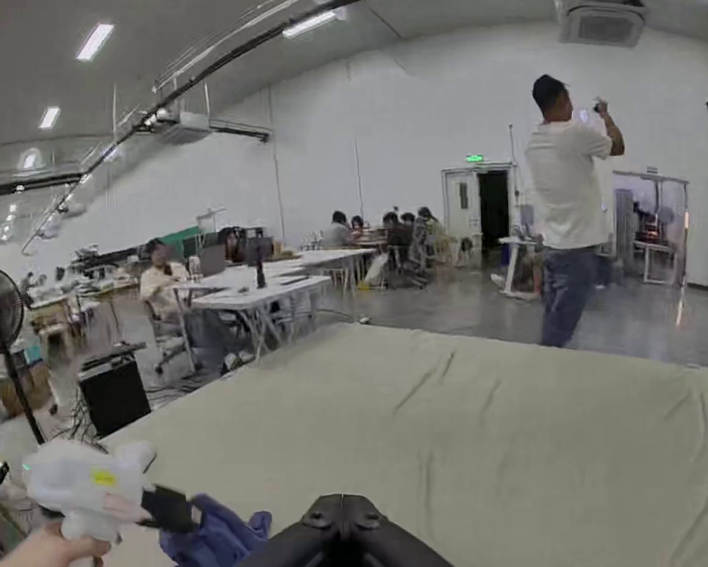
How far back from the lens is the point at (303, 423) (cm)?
85.0 centimeters, roughly.
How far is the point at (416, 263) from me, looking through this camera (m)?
Close to 4.990 meters.
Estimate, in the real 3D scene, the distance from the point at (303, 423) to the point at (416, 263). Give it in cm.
Around 432.5 centimeters.
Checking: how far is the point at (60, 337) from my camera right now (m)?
About 3.424 meters from the camera.
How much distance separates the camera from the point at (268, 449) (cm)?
Its depth is about 73.9 centimeters.
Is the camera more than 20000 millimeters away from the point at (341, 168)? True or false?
false
